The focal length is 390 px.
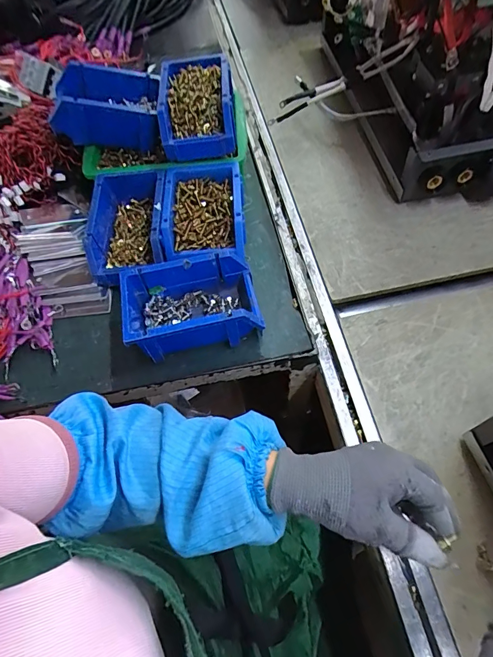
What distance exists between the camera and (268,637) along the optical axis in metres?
0.41

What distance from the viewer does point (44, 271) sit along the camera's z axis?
1.757 feet

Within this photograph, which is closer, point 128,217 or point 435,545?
point 435,545

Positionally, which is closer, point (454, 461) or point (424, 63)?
point (454, 461)

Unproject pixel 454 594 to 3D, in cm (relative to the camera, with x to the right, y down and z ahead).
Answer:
(20.2, 25.8, 37.4)

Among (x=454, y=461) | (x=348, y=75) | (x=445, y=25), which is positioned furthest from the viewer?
(x=348, y=75)

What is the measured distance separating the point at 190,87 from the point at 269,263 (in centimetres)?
29.3

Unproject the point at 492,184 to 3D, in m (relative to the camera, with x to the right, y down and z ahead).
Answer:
(0.360, -0.211, 0.564)

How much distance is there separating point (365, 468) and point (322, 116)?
644mm

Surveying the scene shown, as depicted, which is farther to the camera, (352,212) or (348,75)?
(348,75)

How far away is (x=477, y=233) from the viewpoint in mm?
574

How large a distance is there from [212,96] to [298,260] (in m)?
0.27

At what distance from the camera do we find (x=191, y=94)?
57.2 cm

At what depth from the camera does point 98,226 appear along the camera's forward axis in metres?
0.57

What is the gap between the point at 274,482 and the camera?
0.30m

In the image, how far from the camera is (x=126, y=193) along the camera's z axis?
591mm

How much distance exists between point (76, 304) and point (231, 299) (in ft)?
0.72

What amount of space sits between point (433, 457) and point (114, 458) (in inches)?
13.45

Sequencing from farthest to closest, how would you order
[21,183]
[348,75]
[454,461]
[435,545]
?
[348,75] → [21,183] → [454,461] → [435,545]

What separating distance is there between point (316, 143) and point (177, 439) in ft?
2.01

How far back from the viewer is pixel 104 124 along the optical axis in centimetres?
58.7

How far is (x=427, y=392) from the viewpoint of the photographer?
0.47 metres

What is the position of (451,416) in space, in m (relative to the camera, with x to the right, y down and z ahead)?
(0.242, 0.104, 0.454)
